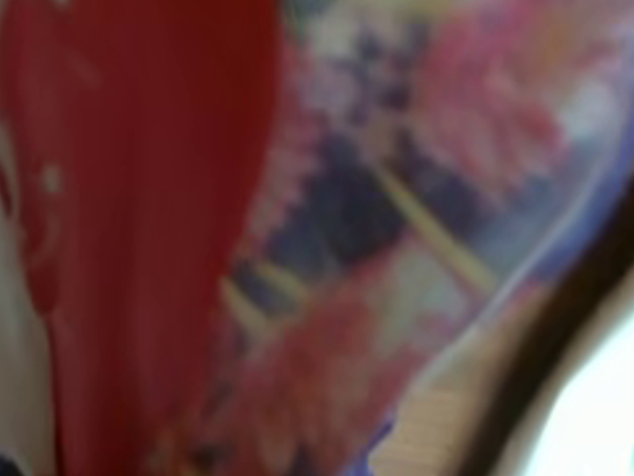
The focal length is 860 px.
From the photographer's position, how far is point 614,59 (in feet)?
0.854

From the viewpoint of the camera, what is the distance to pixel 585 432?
0.258 meters

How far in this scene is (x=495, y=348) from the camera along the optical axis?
0.925 ft

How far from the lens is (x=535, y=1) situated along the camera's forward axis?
0.248 meters

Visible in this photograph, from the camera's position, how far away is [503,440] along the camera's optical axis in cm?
29.7

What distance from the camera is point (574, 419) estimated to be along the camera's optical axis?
25.8cm

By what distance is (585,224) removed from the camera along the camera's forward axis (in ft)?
0.901

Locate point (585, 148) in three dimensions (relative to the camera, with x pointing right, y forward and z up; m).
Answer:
(0.074, 0.266, 0.026)

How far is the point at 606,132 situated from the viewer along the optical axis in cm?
26.7

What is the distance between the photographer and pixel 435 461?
11.58 inches
